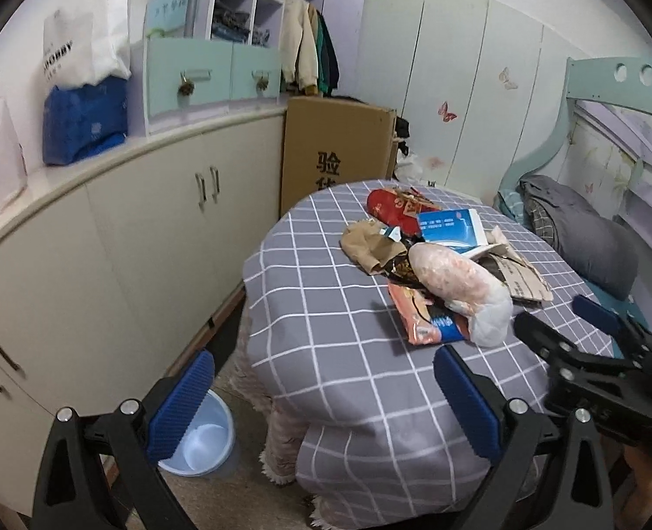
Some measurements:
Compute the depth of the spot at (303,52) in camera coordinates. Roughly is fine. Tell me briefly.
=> The depth is 39 in.
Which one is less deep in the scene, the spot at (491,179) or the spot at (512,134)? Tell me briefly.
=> That's the spot at (512,134).
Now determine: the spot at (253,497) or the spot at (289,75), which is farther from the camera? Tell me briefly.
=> The spot at (289,75) is the farther one.
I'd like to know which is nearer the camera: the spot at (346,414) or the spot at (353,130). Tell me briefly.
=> The closer one is the spot at (346,414).
